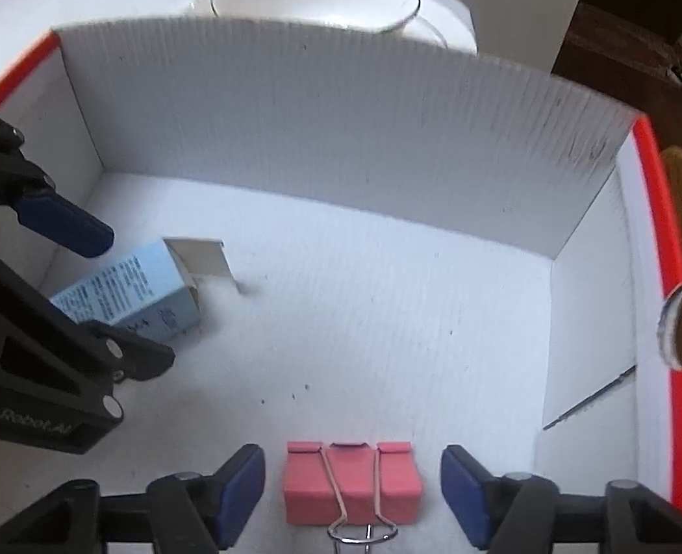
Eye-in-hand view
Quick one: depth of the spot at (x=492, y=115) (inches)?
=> 7.5 inches.
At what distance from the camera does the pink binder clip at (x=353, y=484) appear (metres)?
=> 0.166 metres.
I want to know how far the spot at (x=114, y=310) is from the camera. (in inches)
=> 7.4 inches.
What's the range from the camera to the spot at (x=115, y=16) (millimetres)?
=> 401 millimetres.
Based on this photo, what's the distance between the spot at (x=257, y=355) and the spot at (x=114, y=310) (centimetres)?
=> 6.7 centimetres.
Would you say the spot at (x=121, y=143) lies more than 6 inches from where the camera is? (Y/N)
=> Y.
